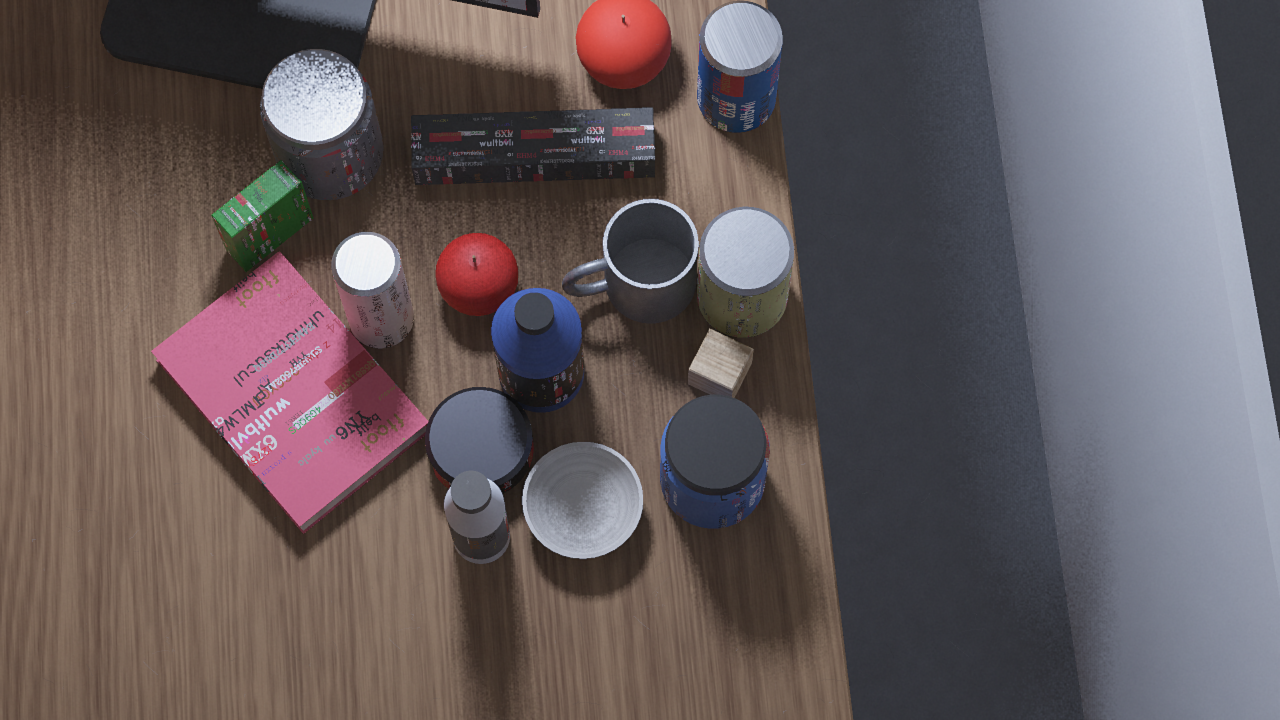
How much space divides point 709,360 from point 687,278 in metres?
0.068

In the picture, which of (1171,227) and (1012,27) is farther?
(1012,27)

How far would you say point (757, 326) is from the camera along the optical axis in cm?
213.9

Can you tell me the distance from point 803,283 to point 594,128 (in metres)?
0.779

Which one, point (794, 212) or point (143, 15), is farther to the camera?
point (794, 212)

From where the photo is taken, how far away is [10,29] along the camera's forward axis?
7.390 ft

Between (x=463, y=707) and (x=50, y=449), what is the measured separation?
1.296 ft

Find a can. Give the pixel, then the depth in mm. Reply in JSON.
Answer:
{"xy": [744, 271], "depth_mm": 2066}

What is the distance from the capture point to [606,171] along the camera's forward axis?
2.192 metres

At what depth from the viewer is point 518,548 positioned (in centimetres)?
211.0

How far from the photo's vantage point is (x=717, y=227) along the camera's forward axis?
207.7 centimetres

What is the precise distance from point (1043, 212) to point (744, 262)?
75.7 cm

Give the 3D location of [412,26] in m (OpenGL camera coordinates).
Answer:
(-0.192, 0.282, -2.252)

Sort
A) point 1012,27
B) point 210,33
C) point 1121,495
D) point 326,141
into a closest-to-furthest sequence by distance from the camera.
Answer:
point 326,141, point 210,33, point 1121,495, point 1012,27

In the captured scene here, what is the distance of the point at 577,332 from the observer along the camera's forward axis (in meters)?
2.054

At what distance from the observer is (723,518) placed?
2.082 meters

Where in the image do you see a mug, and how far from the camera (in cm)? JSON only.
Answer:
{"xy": [644, 262], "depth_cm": 218.1}

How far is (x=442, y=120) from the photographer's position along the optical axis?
2.184 metres

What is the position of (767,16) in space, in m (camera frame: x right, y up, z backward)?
(0.101, 0.273, -2.120)
